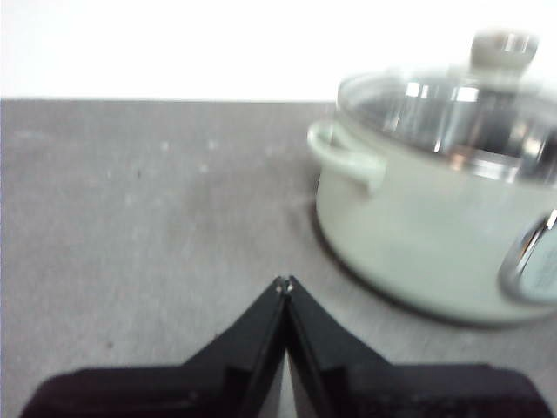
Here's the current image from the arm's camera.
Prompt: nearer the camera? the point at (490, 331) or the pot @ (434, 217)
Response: pot @ (434, 217)

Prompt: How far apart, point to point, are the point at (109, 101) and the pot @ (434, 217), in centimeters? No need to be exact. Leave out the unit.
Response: 61

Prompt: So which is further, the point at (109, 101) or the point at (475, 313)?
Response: point at (109, 101)

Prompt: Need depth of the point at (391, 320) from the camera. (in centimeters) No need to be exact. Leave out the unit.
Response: 32

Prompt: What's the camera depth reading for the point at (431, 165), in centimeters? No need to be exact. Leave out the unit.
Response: 25

